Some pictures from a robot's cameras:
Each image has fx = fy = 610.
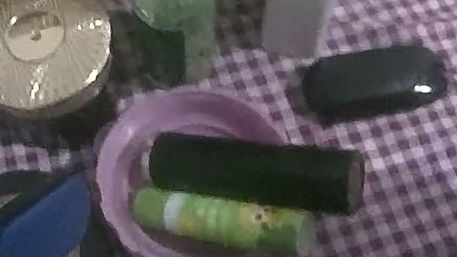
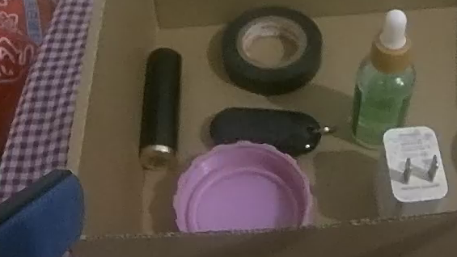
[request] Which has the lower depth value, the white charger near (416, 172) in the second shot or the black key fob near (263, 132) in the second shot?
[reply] the white charger
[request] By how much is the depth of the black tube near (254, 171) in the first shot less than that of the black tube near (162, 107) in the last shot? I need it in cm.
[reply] 14.7 cm
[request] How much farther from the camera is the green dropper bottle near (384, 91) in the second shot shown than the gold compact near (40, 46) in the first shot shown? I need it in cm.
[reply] 10.0 cm
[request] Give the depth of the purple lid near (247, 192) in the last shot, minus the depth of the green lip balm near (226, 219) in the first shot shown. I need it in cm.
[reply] 12.0 cm
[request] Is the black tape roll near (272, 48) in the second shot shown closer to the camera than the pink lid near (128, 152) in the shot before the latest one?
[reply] no
